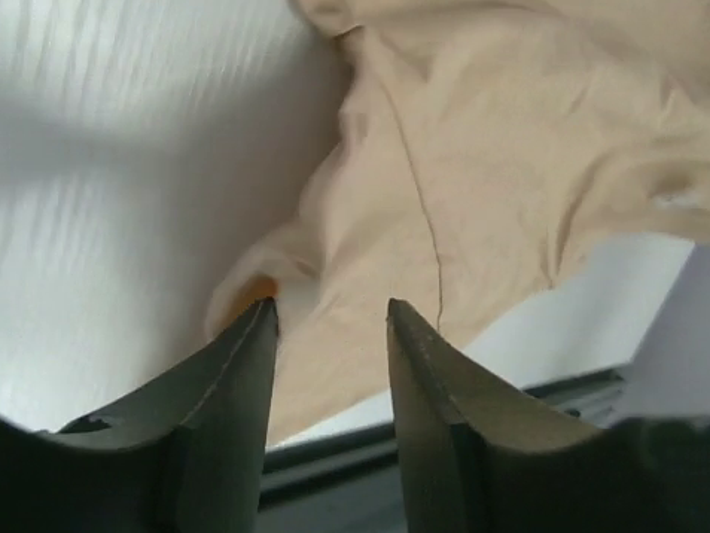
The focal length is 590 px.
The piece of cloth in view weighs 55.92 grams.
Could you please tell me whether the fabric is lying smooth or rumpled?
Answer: The fabric is rumpled, with folds and creases in it.
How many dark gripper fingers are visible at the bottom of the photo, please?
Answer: Two fingers
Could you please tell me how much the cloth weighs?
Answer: The cloth weighs 55.92 grams.
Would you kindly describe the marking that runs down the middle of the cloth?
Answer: A thin, dark seam-like line
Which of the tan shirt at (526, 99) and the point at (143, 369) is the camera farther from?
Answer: the tan shirt at (526, 99)
